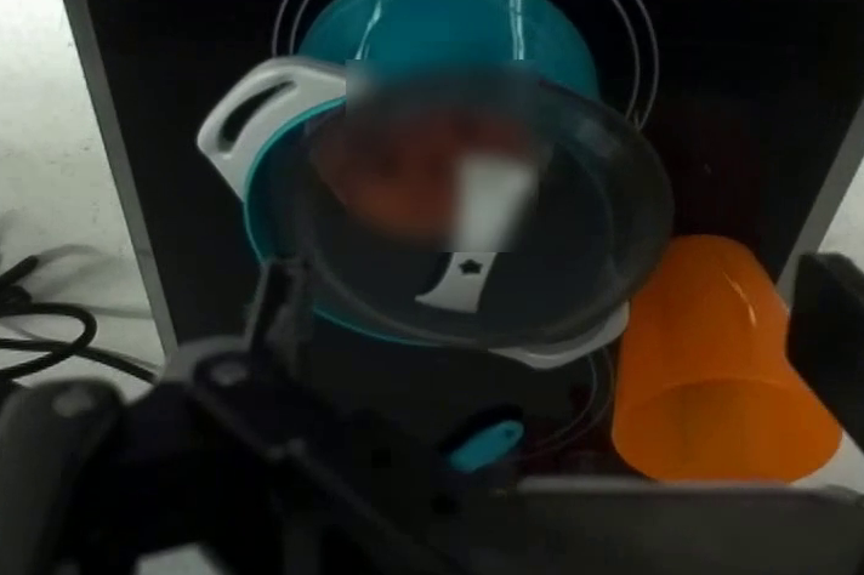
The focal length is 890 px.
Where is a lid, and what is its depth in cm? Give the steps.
Pixel: (471, 199)
Edges: (277, 233), (668, 187)
Span in the image = √((668 - 277)² + (233 - 187)²) = 394 px
Real span ≈ 11.8 cm
Distance from the camera = focal length · real span / span in the image = 890 · 11.8 / 394 = 26.7 cm
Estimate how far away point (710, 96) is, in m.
0.321
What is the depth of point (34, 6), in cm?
34.5
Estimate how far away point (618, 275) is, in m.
0.273
